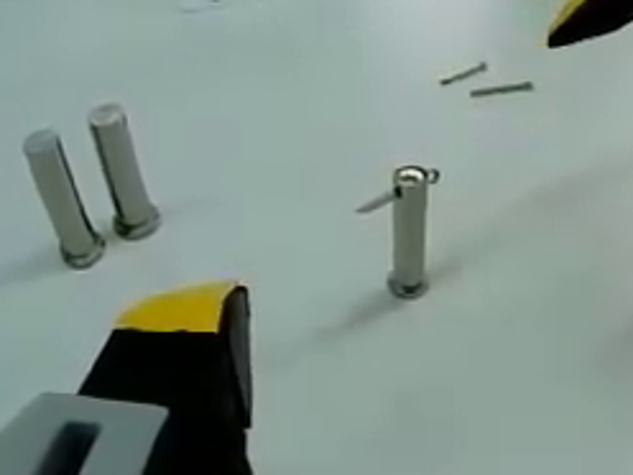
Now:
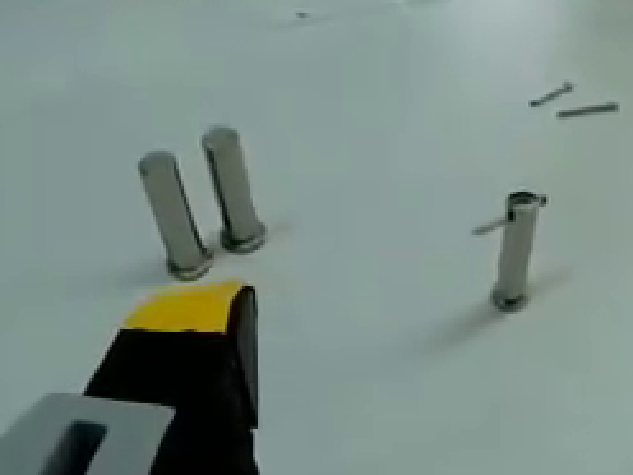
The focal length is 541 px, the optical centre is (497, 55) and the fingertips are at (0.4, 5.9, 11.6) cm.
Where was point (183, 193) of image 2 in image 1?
[69, 176]
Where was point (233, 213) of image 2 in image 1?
[124, 197]
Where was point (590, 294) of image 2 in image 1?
[497, 280]
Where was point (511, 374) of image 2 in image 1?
[417, 363]
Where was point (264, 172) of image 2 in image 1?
[157, 158]
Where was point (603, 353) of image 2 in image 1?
[511, 342]
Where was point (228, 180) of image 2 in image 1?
[116, 161]
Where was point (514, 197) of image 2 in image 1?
[401, 173]
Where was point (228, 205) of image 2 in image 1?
[118, 189]
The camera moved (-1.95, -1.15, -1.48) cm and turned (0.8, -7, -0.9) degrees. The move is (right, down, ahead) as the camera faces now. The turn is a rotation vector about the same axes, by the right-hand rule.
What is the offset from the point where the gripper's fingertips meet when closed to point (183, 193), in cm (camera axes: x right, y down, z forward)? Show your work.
Same point in image 1: (69, 176)
Lens distortion: too large to triangulate
Estimated depth ≈ 21.4 cm
Right of the camera ≈ -14.6 cm
Down from the camera ≈ 6.4 cm
Offset = (right, down, depth) − fingertips = (-14.6, 6.4, 21.4) − (0.4, 5.9, 11.6) = (-15.0, 0.5, 9.8) cm
Between the fingers? no
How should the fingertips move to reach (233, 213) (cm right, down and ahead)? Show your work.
Same point in image 1: (124, 197)
Lens distortion: too large to triangulate
Estimated depth ≈ 23.9 cm
Right of the camera ≈ -13.2 cm
Down from the camera ≈ 7.9 cm
Offset = (right, down, depth) − fingertips = (-13.2, 7.9, 23.9) − (0.4, 5.9, 11.6) = (-13.6, 2.0, 12.3) cm
Between the fingers? no
